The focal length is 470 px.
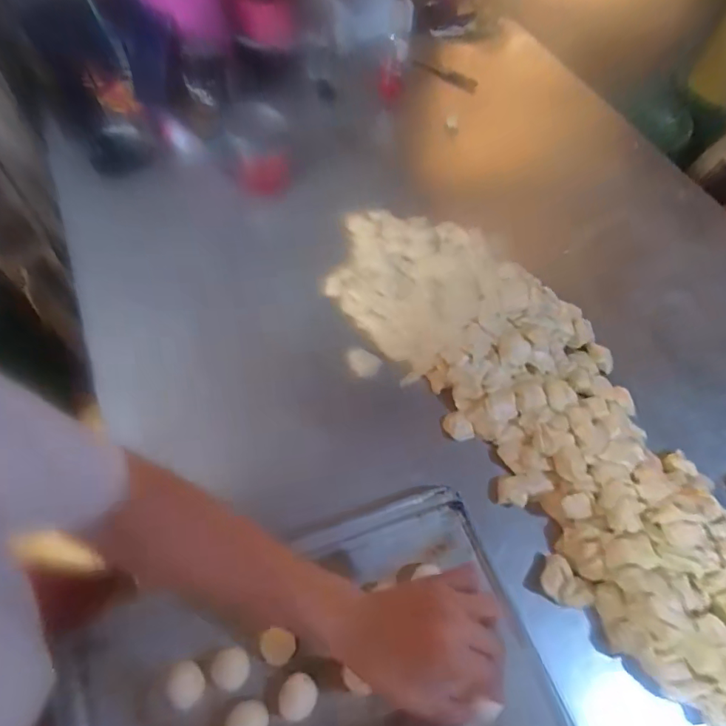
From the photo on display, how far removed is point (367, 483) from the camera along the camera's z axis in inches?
26.87

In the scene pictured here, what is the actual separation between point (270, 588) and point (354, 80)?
3.391 ft

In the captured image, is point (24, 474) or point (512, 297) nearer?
point (24, 474)

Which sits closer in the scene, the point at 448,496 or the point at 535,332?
the point at 448,496

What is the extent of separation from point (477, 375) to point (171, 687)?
0.49m

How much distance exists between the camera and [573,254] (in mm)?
841

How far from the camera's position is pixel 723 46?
1.31 metres

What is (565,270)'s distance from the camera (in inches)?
33.89

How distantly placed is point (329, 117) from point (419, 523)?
3.223 feet

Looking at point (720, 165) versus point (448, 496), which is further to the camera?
point (720, 165)

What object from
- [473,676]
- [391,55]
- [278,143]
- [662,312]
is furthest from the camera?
[278,143]

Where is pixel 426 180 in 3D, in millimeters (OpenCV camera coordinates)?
(177, -514, 1311)

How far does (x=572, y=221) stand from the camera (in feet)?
2.64

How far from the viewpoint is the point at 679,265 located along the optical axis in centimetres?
84.9

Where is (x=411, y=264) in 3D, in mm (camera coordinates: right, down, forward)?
(76, -155, 735)

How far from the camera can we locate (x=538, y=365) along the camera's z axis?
0.67 m

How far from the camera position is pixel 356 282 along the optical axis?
29.38 inches

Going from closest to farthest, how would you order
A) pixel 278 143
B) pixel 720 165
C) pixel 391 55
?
1. pixel 391 55
2. pixel 278 143
3. pixel 720 165

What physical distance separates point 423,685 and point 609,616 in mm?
301

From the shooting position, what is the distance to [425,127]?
1.19m

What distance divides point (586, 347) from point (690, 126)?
48.86 inches

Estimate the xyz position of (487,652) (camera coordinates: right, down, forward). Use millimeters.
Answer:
(101, 234, 377)

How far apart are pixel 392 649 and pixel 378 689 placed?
0.101ft
